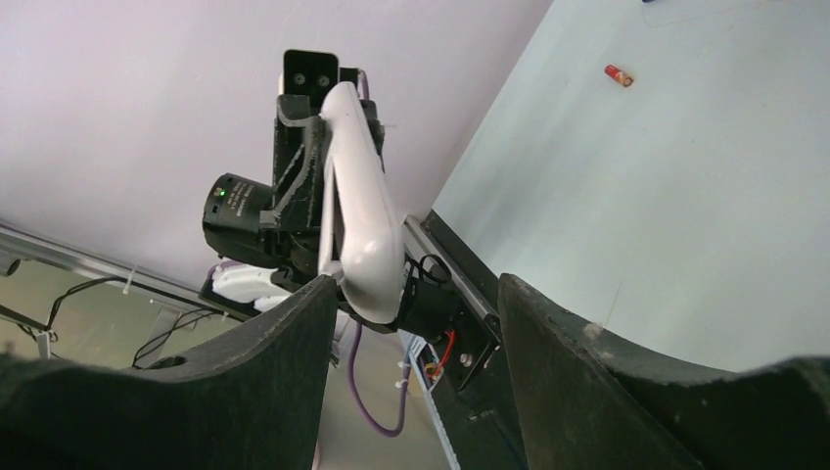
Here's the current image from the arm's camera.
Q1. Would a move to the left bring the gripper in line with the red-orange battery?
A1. No

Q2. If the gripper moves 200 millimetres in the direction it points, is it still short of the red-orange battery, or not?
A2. Yes

